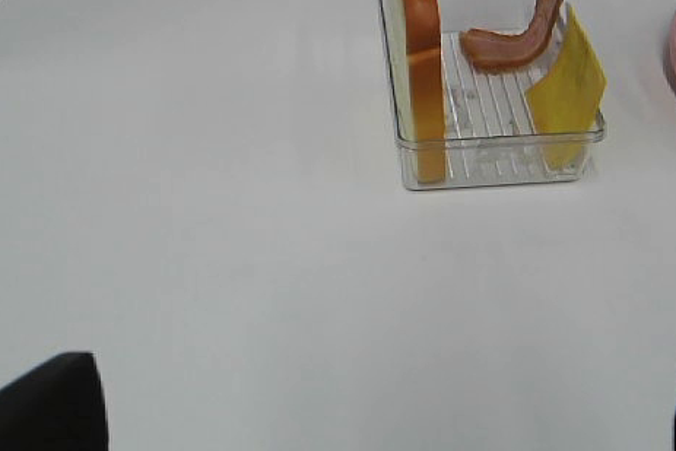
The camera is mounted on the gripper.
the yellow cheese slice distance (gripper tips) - 16.2 inches.
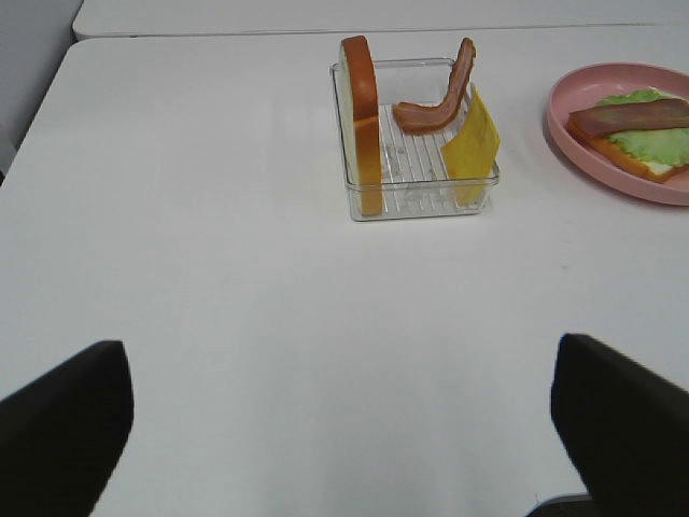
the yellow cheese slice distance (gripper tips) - 16.3 inches.
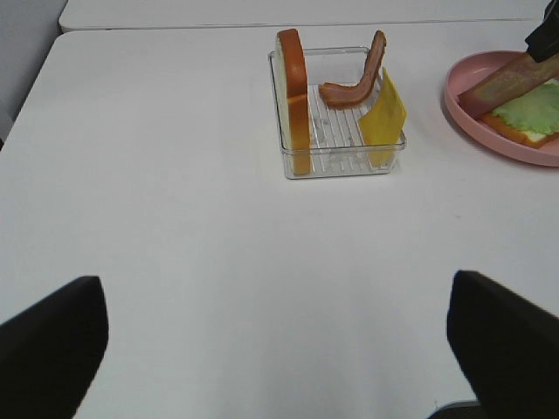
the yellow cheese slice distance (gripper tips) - 16.2 inches.
